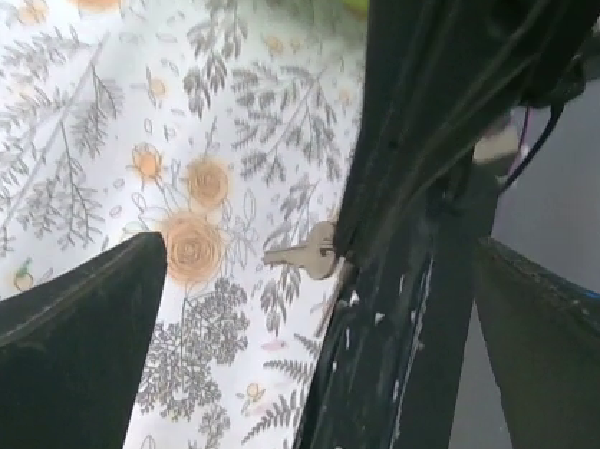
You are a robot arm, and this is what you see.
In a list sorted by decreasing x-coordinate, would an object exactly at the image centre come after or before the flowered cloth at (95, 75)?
before
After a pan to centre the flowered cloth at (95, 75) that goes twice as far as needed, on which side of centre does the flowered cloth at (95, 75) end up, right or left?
right
